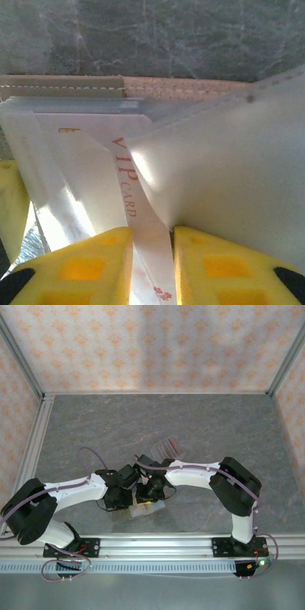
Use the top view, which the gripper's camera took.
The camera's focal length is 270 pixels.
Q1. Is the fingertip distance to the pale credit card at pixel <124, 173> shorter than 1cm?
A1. No

